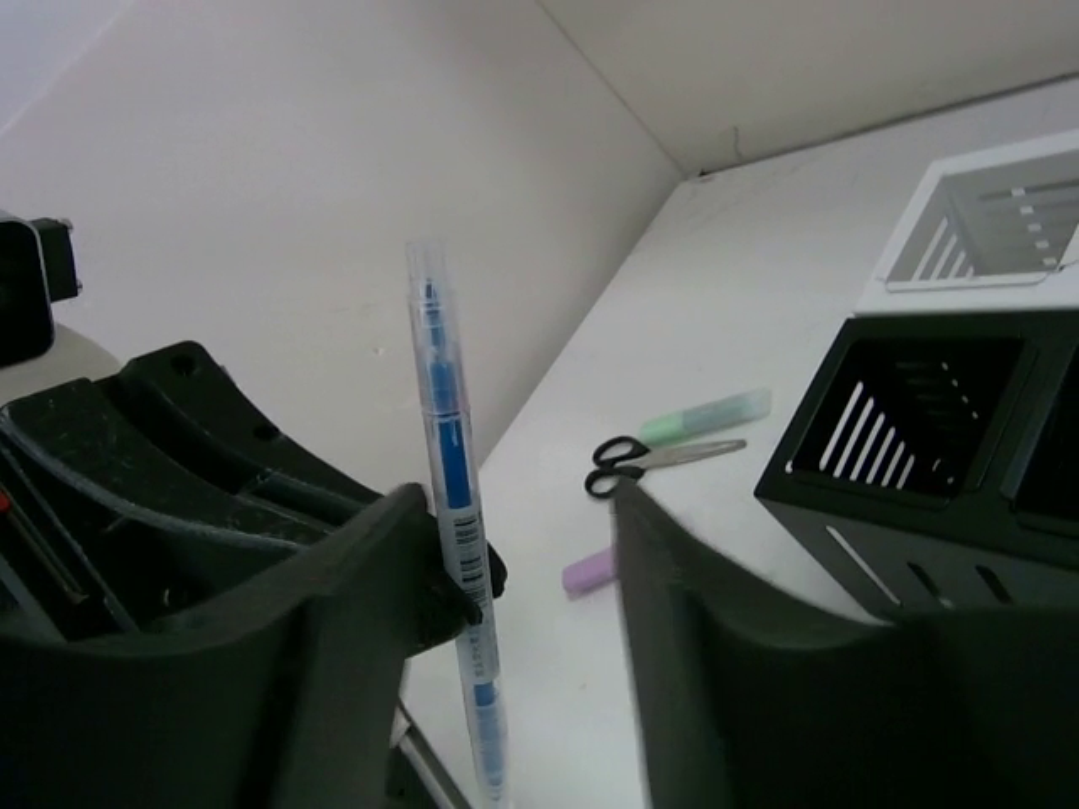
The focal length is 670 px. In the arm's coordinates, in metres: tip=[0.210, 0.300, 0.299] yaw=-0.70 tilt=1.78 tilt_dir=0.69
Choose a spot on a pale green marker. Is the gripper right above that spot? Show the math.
Pale green marker: at (732, 412)
Going straight down, the gripper lands at: (519, 495)
Error right in the image ≈ -0.016 m (as if seen from straight overhead; perspective puts the point's pixel right of the landing spot)
Error up in the image ≈ 0.323 m
Image right, in the arm's axes = (cos(yaw), sin(yaw)) = (cos(-0.70), sin(-0.70)) = (0.765, -0.644)
Image up, in the arm's axes = (-sin(yaw), cos(yaw)) = (0.644, 0.765)
Move = error right * image right + error up * image up = -0.016 * (0.765, -0.644) + 0.323 * (0.644, 0.765) = (0.196, 0.257) m
Goal = tip + move = (0.210, 0.300) + (0.196, 0.257) = (0.406, 0.557) m
Distance to move = sqrt(0.196^2 + 0.257^2) = 0.323 m
Lined up (within 0.02 m)? 0.323 >= 0.02, so no
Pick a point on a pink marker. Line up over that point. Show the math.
Pink marker: at (594, 572)
Going straight down, the gripper lands at: (519, 495)
Error right in the image ≈ -0.163 m (as if seen from straight overhead; perspective puts the point's pixel right of the landing spot)
Error up in the image ≈ 0.245 m (as if seen from straight overhead; perspective puts the point's pixel below the landing spot)
Image right, in the arm's axes = (cos(yaw), sin(yaw)) = (cos(-0.70), sin(-0.70)) = (0.765, -0.644)
Image up, in the arm's axes = (-sin(yaw), cos(yaw)) = (0.644, 0.765)
Move = error right * image right + error up * image up = -0.163 * (0.765, -0.644) + 0.245 * (0.644, 0.765) = (0.033, 0.292) m
Goal = tip + move = (0.210, 0.300) + (0.033, 0.292) = (0.243, 0.592) m
Distance to move = sqrt(0.033^2 + 0.292^2) = 0.294 m
Lined up before the move (within 0.02 m)? 0.294 >= 0.02, so no
